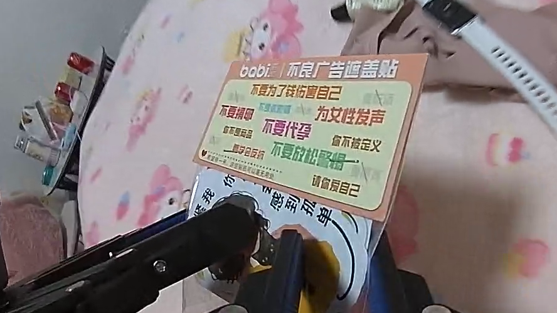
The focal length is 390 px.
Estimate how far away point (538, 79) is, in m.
0.191
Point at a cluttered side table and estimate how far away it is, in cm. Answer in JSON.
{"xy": [68, 113], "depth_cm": 118.0}
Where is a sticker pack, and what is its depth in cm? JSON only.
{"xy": [313, 126], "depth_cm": 13.4}
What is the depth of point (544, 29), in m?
0.197
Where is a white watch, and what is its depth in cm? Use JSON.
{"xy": [482, 44], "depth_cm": 21.6}
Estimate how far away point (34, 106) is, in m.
1.176
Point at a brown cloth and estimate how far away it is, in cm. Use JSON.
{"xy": [526, 32], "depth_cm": 20.4}
